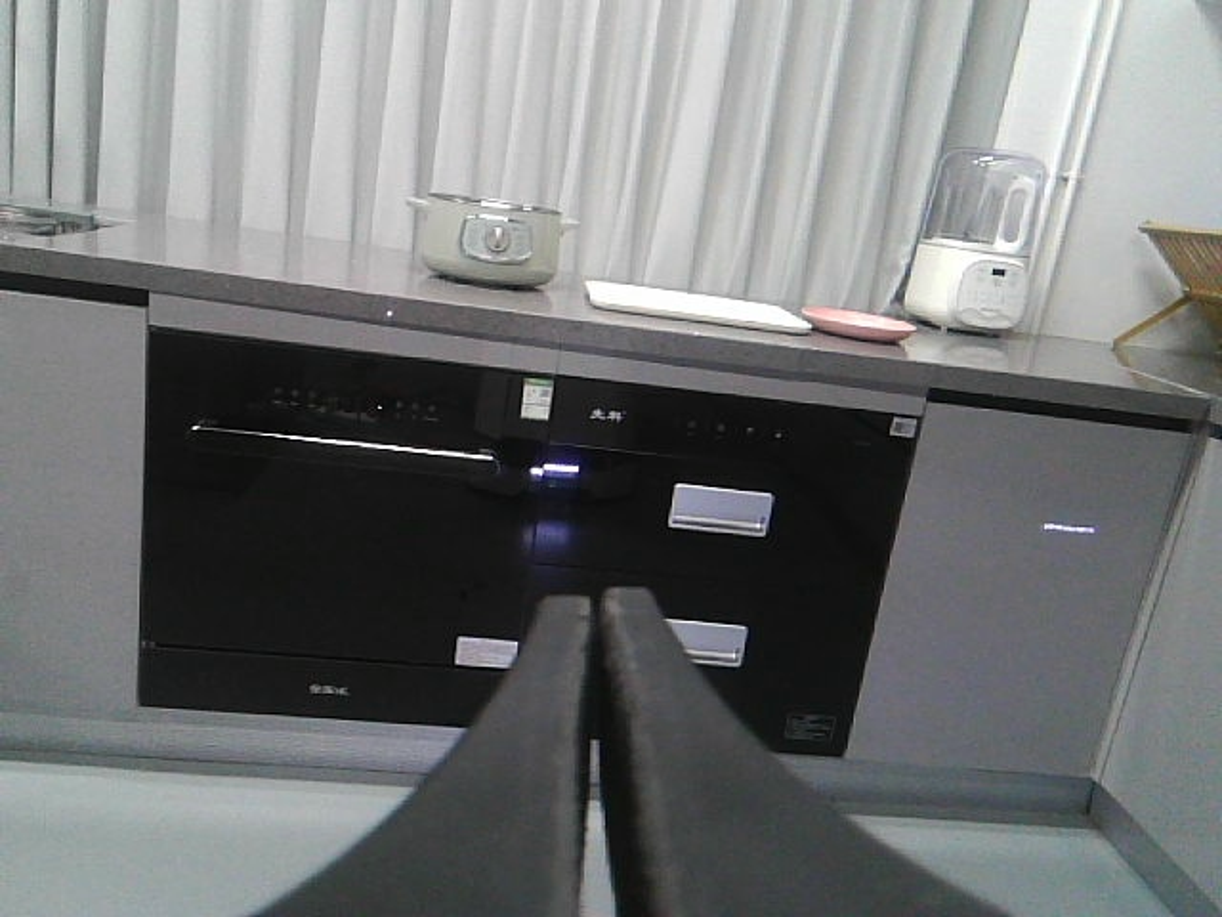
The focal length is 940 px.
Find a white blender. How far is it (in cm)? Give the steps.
Location: (974, 241)
Opposite edges: (922, 232), (1031, 248)
Span in pixels = √((1031 - 922)² + (248 - 232)²) = 110 px
Physical span ≈ 22.1 cm
Depth = focal length × physical span / span in pixels = 940 × 22.1 / 110 = 188.9 cm
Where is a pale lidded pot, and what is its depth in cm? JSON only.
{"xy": [493, 237], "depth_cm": 154.8}
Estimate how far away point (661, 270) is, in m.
2.038
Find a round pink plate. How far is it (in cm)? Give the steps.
Location: (860, 321)
Opposite edges: (807, 317), (911, 334)
Span in pixels = √((911 - 807)² + (334 - 317)²) = 105 px
Physical span ≈ 17.3 cm
Depth = focal length × physical span / span in pixels = 940 × 17.3 / 105 = 154.9 cm
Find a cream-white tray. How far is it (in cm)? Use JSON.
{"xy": [697, 308], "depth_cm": 168.4}
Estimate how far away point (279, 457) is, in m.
1.421
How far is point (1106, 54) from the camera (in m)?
1.969
